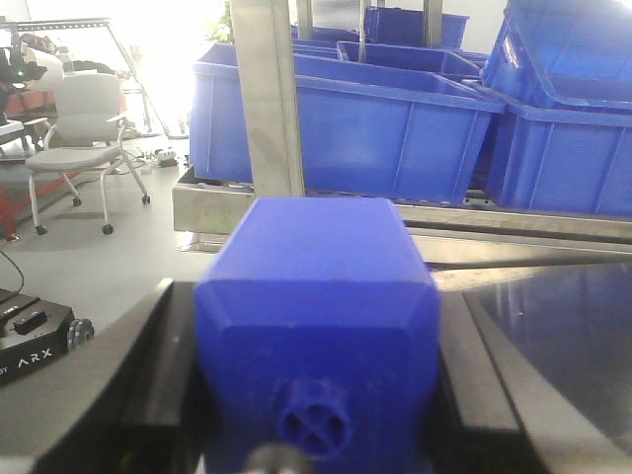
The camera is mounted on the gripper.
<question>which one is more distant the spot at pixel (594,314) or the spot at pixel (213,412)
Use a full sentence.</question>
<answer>In terms of distance to the camera, between the spot at pixel (594,314) and the spot at pixel (213,412) the larger belongs to the spot at pixel (594,314).</answer>
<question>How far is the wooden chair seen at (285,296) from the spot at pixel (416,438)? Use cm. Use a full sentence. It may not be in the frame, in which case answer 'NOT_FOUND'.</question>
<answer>NOT_FOUND</answer>
